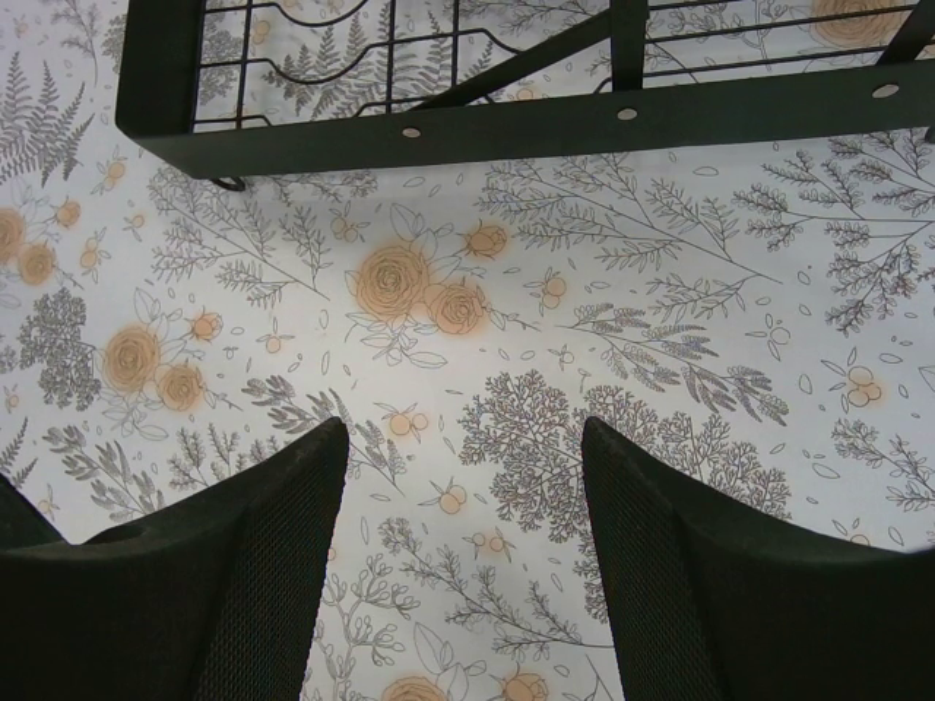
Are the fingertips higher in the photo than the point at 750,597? yes
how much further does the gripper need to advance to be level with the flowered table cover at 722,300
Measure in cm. 11.3 cm
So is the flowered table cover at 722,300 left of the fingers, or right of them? right
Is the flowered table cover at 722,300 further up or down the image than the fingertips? up
